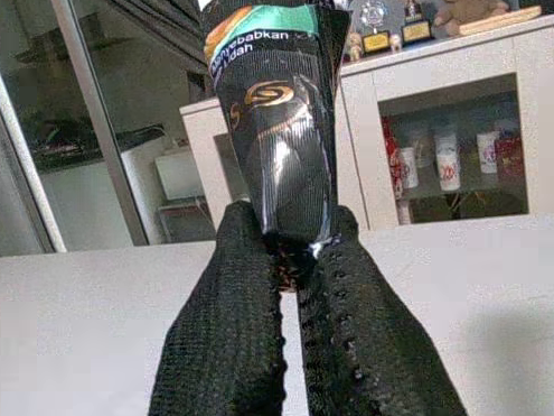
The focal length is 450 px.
The camera is separated from pixel [8, 121] by 156.0 cm.
Looking through the camera, pixel [106, 119] is about 148.4 cm away.
Pixel [481, 332] appears at a camera distance of 34.1 cm.
Comparing how far pixel [355, 132] and pixel [514, 372] are from the camera, the farther is pixel [355, 132].
Pixel [106, 119] and pixel [514, 372] are 144.7 cm apart.
The depth at pixel [244, 118] is 10.8 cm.
Pixel [212, 196] lies at roughly 103.7 cm from the camera.
